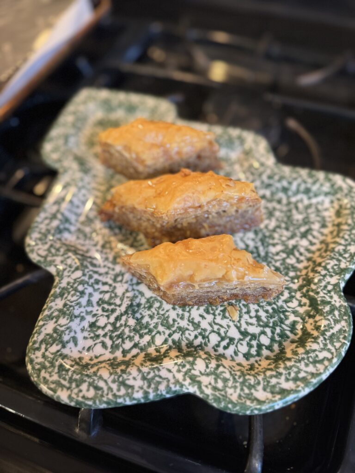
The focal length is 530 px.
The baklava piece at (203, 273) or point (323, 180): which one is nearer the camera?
The baklava piece at (203, 273)
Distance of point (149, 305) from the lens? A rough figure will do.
28 cm
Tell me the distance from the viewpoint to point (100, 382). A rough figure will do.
25 cm
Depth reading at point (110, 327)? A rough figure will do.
28 cm
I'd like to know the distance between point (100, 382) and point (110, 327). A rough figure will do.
4 cm
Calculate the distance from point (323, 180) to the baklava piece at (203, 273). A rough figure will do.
11 cm
